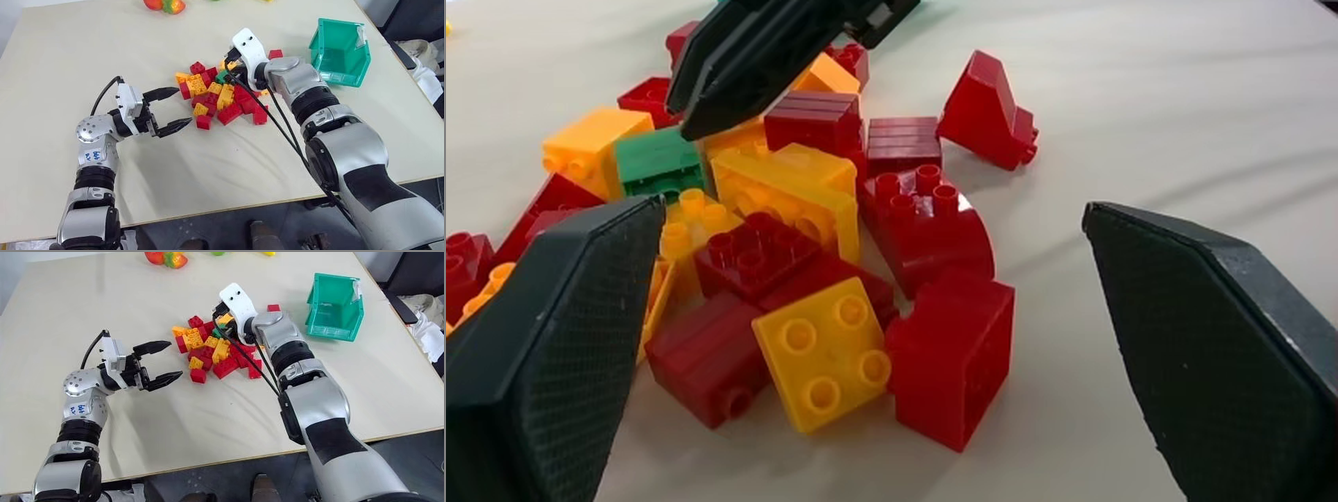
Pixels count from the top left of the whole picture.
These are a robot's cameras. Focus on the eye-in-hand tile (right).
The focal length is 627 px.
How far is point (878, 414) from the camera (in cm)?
18.2
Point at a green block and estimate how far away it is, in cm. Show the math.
Location: (657, 159)
Edges: (618, 175), (699, 154)
Apparent size = sqrt((699 - 618)^2 + (175 - 154)^2) = 84 px
Actual size: about 3.4 cm
Depth = focal length * actual size / apparent size = 627 * 3.4 / 84 = 25.4 cm
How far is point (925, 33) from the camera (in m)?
0.47
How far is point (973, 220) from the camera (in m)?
0.22
